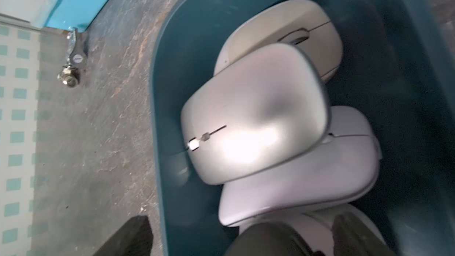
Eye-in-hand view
1. The mouse near [296, 23] sits on which side of the fingers, left or right?
Right
2. Looking at this photo, what's the depth of the mouse near [296, 23]?
6.0 inches
